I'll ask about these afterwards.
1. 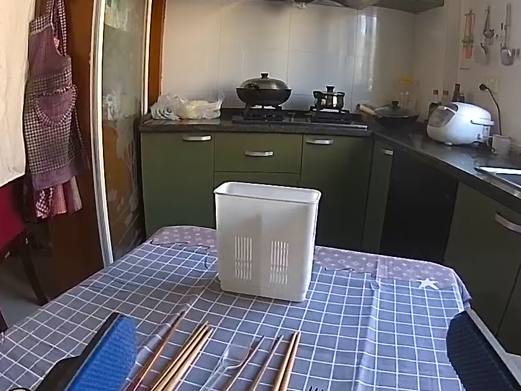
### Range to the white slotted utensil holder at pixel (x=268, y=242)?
20.6 in

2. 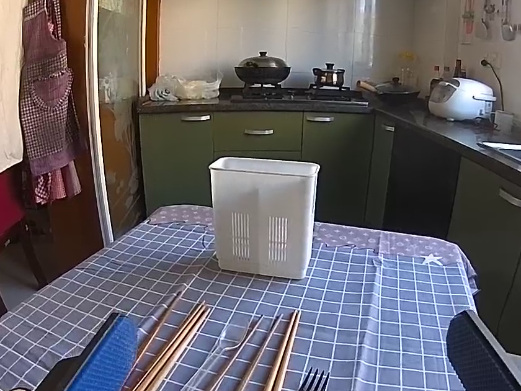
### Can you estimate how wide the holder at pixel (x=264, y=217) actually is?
5.4 in

